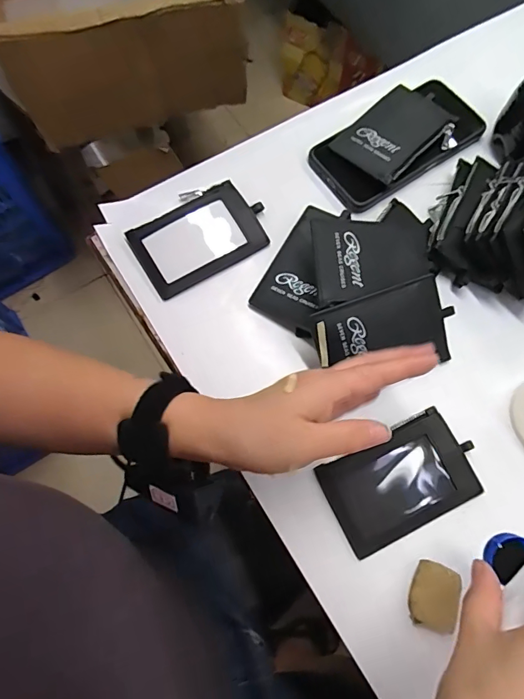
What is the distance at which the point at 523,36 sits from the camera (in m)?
0.525

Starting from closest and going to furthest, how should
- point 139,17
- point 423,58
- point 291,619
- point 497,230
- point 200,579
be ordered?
point 497,230, point 200,579, point 423,58, point 139,17, point 291,619

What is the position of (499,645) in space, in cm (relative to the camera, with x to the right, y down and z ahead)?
(11.2, 13.9, 19.9)

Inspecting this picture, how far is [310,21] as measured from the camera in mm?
1303

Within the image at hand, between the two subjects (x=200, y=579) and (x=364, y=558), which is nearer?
(x=364, y=558)

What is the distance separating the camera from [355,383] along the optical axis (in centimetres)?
25.9

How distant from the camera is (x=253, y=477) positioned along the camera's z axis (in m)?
0.337

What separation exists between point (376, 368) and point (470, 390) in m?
0.142

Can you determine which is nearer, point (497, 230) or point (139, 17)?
point (497, 230)

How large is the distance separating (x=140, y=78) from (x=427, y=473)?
73.8 centimetres

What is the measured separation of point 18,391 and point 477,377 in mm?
349

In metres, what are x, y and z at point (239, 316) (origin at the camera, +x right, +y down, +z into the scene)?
(-0.019, -0.028, 0.385)

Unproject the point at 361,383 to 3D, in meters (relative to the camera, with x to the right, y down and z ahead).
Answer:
(0.059, 0.021, 0.261)

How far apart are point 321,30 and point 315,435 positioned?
1432 millimetres

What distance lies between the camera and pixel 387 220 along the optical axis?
0.379 metres

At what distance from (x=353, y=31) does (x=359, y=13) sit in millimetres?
41

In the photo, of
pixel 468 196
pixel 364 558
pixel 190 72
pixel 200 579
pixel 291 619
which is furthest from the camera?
pixel 291 619

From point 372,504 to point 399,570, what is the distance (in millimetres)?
49

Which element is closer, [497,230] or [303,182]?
[497,230]

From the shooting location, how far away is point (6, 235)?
1.094 m

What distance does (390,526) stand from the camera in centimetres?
32.3

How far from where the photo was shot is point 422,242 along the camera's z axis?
0.389 metres

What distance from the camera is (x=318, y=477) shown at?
0.334 meters
